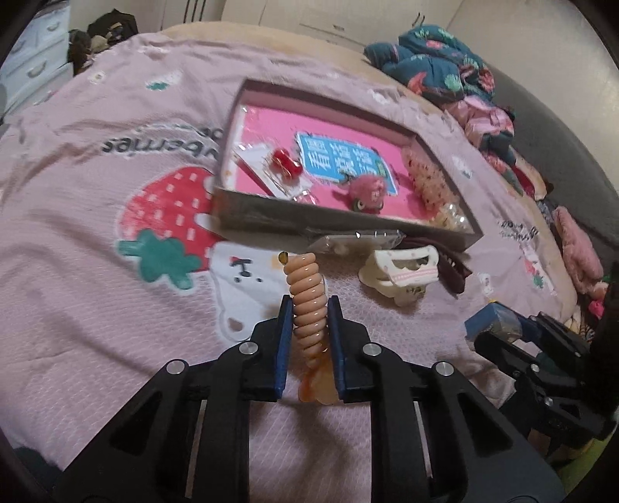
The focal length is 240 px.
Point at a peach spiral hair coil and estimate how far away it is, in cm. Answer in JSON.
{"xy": [305, 293], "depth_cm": 11.1}
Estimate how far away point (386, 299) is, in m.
0.18
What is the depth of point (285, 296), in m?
0.12
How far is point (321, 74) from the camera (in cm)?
44.5
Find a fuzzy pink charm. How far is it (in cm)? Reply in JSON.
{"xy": [368, 191], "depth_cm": 21.3}
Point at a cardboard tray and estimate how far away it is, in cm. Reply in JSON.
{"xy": [270, 211], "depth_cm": 15.7}
